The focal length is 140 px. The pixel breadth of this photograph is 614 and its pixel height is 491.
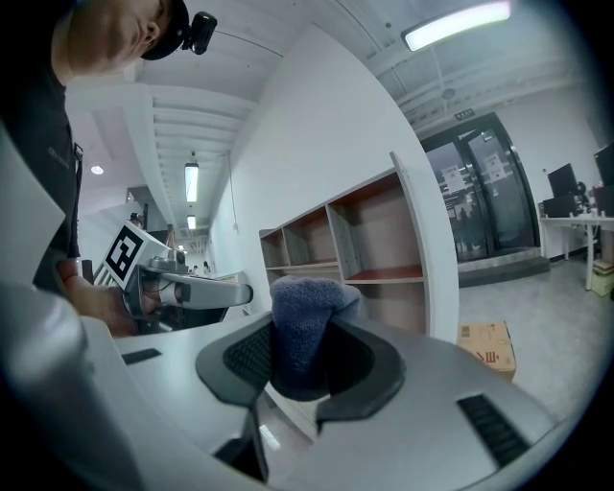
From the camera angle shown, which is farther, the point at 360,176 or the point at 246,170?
the point at 246,170

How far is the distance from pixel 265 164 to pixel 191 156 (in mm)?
1759

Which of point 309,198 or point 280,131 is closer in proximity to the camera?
point 309,198

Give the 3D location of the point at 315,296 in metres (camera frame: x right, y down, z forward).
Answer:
(0.006, 0.032, 0.080)

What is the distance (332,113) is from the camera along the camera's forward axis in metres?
0.56

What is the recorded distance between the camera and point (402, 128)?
1.207ft

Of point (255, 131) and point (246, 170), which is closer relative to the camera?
point (255, 131)

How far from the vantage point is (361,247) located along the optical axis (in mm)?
556

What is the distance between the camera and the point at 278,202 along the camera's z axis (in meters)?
0.99

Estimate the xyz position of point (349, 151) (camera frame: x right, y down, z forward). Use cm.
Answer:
(18.8, -38.4, 54.1)

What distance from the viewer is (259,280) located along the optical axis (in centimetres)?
143.3

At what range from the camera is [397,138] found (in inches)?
15.35

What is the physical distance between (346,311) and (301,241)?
0.70 meters

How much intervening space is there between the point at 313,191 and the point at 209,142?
6.822 ft

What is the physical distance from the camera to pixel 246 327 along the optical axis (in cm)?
7.7

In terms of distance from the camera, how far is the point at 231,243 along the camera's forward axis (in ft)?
7.05

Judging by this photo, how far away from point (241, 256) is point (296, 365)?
1.94m

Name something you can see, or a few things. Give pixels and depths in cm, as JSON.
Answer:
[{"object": "cloth", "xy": [305, 308], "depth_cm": 7.7}]
